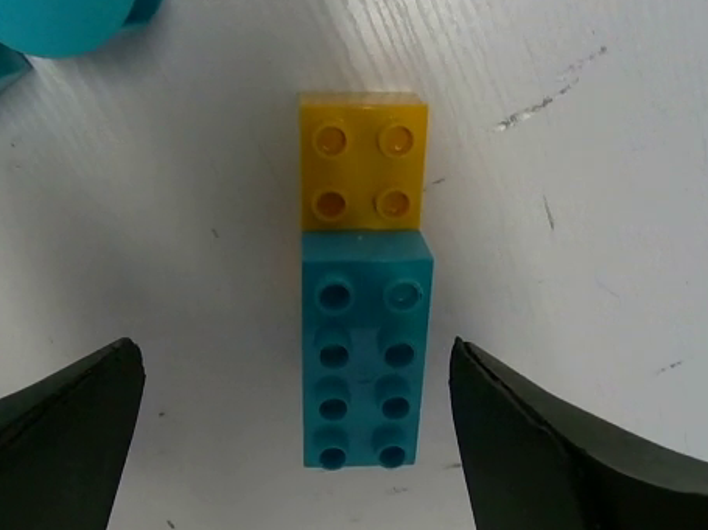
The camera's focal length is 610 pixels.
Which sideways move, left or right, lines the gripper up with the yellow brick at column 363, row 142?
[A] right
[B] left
A
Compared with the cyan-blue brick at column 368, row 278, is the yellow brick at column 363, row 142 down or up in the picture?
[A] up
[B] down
A
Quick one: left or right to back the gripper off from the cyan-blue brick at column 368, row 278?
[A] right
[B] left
B
